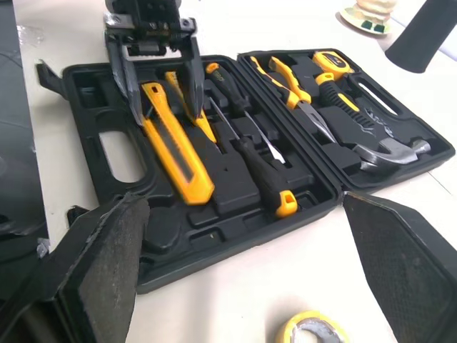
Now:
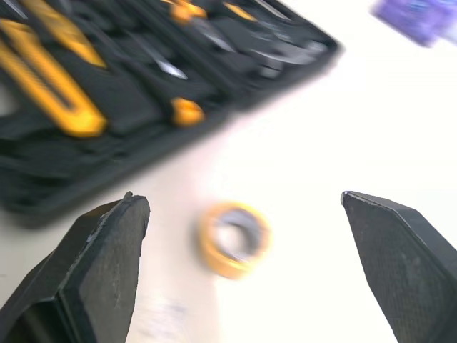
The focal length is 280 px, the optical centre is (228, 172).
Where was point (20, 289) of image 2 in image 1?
on the gripper
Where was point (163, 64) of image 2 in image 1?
[268, 148]
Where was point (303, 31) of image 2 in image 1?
[409, 126]
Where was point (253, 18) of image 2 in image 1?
[359, 109]
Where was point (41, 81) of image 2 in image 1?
[167, 149]
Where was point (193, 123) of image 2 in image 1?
[288, 214]
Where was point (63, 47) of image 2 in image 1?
[188, 119]
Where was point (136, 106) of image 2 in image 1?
[240, 186]
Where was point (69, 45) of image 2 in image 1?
[193, 118]
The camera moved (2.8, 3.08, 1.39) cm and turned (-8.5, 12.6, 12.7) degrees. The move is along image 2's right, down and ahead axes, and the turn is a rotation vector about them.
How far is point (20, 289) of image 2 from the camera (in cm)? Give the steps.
Same point in image 1: it moves with the camera, so can't triangulate
Depth ~ 5.5 cm
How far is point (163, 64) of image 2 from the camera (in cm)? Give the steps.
Same point in image 1: (268, 148)
Lens distortion: small
With the camera's turn undone = (268, 148) rotated by (8.5, -12.6, -12.7) degrees = (196, 104)
Shift in y = 104 - 64 = 40 px
Pixels from centre = 104 - 172 = -68 px
Depth = (focal length * move down - pixels from centre * move ahead) / shift = (280 * 3.08 - (-68) * 1.39) / 40 = (862.4 - (-94.52)) / 40 = 956.92 / 40 = 23.9 cm
